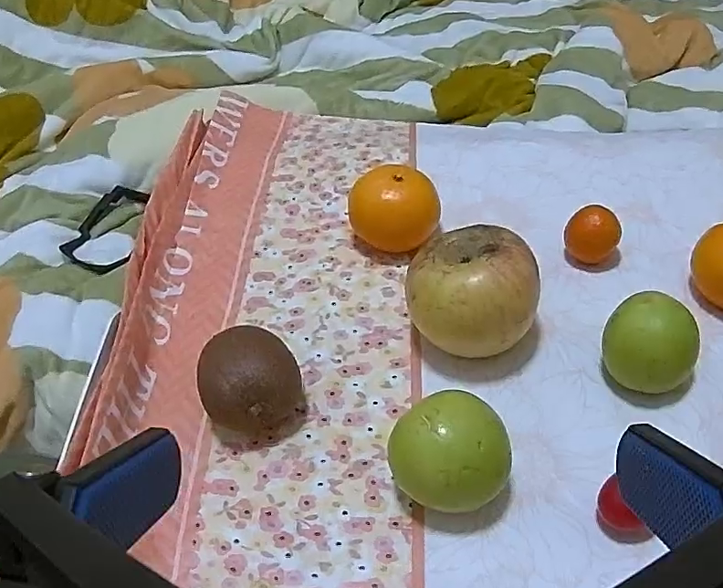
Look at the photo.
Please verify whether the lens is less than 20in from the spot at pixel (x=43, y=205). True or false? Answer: False
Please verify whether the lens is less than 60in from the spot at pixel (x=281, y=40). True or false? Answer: True
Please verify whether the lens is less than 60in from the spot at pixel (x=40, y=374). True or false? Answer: True
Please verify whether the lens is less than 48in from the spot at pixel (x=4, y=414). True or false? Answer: True
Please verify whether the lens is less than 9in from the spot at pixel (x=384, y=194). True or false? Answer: False
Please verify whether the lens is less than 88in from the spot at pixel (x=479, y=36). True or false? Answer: True
